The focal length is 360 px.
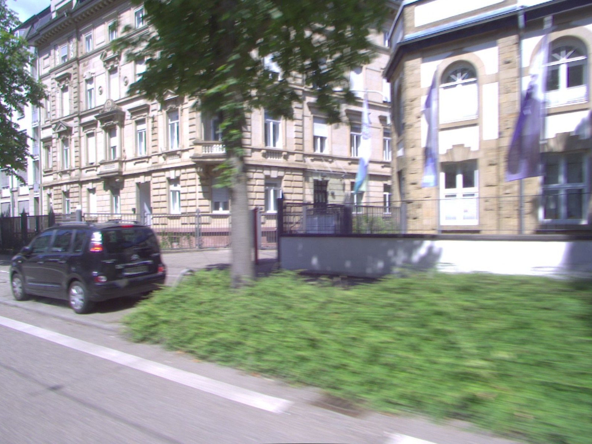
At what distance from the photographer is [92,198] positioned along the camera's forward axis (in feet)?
89.0

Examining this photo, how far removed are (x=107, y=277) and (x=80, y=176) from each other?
24433mm

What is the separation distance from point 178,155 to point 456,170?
1513 centimetres

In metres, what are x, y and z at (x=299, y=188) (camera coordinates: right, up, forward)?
(0.23, 1.94, 22.07)

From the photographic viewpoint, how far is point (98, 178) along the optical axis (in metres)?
26.3

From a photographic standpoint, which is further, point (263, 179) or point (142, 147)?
point (142, 147)

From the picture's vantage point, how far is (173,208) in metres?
22.3

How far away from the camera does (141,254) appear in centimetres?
724

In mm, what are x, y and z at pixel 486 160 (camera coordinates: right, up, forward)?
(6704, 2085, 12665)

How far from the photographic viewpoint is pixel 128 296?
319 inches

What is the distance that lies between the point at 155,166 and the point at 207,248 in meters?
6.90

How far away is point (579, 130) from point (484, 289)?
35.0 feet

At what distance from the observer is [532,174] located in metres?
7.95

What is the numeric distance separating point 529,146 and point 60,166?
104ft

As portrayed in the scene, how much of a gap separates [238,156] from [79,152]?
26742 mm

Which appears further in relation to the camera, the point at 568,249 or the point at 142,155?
the point at 142,155

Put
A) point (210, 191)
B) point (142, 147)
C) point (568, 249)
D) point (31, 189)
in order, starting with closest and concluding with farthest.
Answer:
point (568, 249) < point (210, 191) < point (142, 147) < point (31, 189)

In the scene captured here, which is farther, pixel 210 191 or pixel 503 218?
pixel 210 191

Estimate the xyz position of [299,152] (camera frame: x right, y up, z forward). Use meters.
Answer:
(0.22, 4.04, 22.12)

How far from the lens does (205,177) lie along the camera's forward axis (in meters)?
20.3

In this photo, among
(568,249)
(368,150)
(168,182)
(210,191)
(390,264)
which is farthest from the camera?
(168,182)

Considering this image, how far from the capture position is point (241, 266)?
18.2 ft

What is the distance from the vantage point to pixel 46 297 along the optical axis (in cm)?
822
